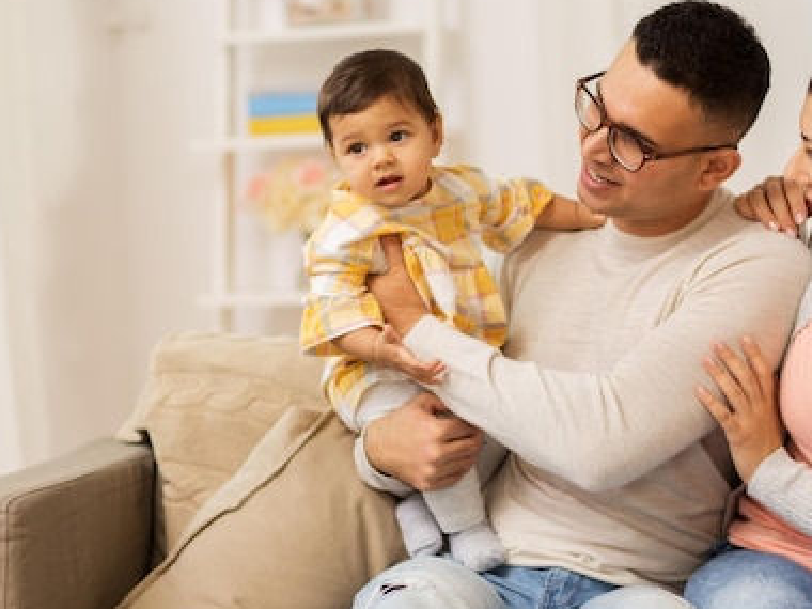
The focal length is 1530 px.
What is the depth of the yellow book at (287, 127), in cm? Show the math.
Edge pixels: (247, 126), (318, 124)
Physical span ~ 19.0 cm
Span in pixels = sqrt((318 - 247)**2 + (126 - 124)**2) = 71 px
Depth = focal length * physical span / span in pixels = 1530 * 19.0 / 71 = 409.4 cm
